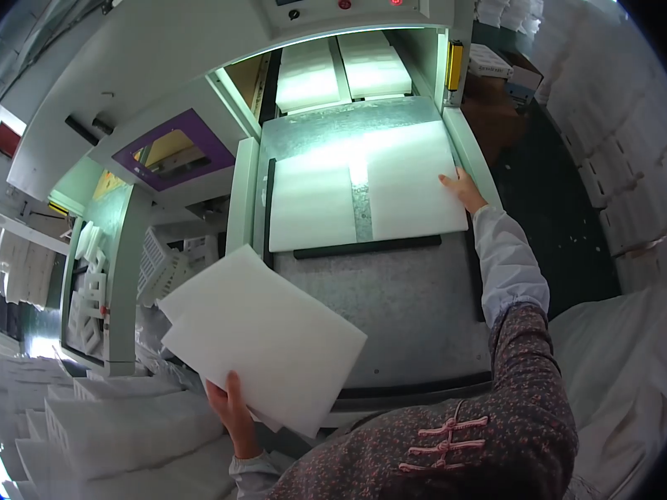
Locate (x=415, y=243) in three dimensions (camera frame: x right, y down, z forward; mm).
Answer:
(209, -17, 629)

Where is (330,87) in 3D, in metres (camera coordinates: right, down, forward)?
(-0.001, -0.646, 0.874)

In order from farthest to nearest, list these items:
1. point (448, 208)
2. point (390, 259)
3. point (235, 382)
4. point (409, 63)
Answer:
point (409, 63), point (390, 259), point (448, 208), point (235, 382)

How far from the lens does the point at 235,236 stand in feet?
2.344

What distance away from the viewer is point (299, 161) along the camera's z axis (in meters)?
0.763

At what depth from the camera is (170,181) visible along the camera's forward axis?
39.36 inches

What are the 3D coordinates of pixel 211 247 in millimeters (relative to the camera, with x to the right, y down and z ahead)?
(-862, -23, 1673)

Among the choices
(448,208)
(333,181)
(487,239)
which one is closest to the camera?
(487,239)

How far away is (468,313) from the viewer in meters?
0.559

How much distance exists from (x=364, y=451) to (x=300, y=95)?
1.085 m

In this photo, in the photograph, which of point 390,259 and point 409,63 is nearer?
point 390,259

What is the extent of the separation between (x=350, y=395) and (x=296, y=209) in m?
0.514

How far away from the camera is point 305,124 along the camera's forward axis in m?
0.836

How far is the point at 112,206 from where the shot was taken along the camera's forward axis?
0.976 metres

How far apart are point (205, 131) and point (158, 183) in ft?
1.499

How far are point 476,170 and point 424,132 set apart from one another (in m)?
0.195

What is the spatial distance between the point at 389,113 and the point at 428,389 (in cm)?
84.1

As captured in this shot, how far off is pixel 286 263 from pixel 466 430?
0.578 m

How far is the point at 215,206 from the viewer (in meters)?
1.375

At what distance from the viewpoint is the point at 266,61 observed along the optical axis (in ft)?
3.392

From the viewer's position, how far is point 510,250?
33.8 cm

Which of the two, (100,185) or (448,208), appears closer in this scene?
(448,208)

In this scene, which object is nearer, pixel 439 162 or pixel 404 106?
pixel 439 162
